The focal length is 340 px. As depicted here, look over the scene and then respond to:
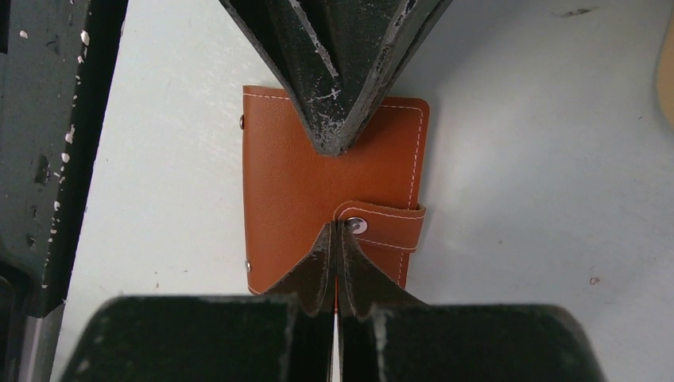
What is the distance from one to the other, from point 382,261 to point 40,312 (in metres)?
0.243

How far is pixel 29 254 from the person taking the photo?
0.216 meters

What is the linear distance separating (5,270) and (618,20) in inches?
13.99

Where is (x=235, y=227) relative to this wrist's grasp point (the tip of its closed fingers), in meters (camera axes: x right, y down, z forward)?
(-0.054, 0.002, 0.033)

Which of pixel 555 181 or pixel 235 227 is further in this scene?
pixel 235 227

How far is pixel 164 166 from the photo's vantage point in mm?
178

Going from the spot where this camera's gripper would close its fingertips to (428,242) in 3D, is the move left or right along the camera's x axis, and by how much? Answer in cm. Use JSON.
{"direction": "right", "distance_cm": 4.4}

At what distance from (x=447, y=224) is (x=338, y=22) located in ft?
0.342

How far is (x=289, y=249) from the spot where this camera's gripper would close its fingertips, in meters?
0.030

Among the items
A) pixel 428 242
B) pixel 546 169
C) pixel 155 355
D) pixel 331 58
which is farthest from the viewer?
pixel 428 242

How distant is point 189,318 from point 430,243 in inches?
5.75

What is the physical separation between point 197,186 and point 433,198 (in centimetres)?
11.9

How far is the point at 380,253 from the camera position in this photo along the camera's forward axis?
0.154m

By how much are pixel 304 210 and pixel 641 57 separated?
0.468ft

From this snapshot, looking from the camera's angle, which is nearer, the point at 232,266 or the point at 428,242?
the point at 428,242

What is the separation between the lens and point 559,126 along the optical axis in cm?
13.7

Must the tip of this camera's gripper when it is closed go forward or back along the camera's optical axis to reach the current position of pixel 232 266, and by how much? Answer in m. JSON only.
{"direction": "forward", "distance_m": 0.042}

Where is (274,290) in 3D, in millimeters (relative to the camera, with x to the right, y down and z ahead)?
(-16, 24, 82)

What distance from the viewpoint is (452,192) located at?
0.508ft

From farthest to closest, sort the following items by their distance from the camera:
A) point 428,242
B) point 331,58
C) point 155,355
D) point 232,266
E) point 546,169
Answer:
point 232,266 > point 428,242 > point 546,169 > point 331,58 > point 155,355

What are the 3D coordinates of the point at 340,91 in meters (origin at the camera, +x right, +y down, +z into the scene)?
(0.000, -0.031, 0.108)

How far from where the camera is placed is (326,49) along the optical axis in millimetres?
97

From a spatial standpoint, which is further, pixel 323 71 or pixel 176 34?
pixel 176 34

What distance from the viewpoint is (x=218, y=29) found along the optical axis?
149 millimetres

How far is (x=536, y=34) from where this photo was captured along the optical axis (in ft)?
0.421

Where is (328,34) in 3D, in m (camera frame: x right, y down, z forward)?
(-0.003, -0.044, 0.096)

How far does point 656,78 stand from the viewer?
0.412 feet
